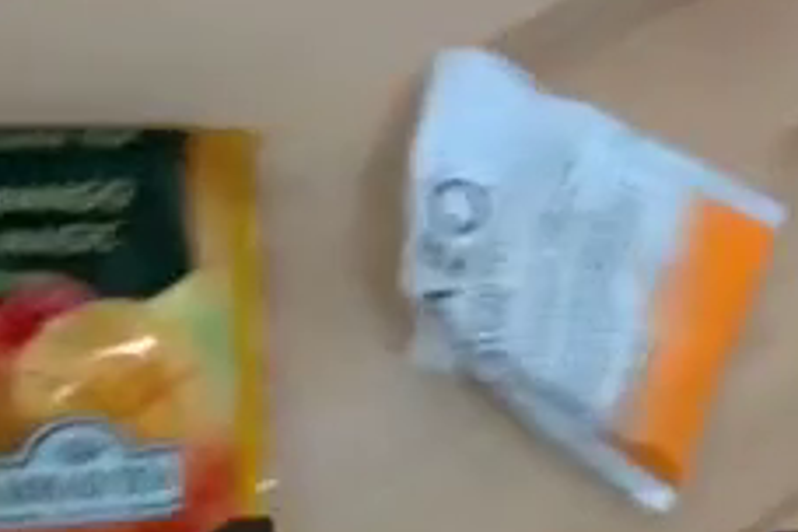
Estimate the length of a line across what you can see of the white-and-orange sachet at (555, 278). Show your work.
Real span ≈ 6.9 cm
Edges: (493, 398), (632, 131)
Apparent span = √((632 - 493)² + (398 - 131)²) = 301 px
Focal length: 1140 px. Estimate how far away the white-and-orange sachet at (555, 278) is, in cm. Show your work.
Depth = focal length × real span / apparent span = 1140 × 6.9 / 301 = 26.1 cm
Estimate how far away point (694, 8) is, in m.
0.28
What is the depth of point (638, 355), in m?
0.27
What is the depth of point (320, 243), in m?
0.26
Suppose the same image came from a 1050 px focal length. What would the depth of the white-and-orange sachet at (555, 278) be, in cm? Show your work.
Depth = focal length × real span / apparent span = 1050 × 6.9 / 301 = 24.1 cm
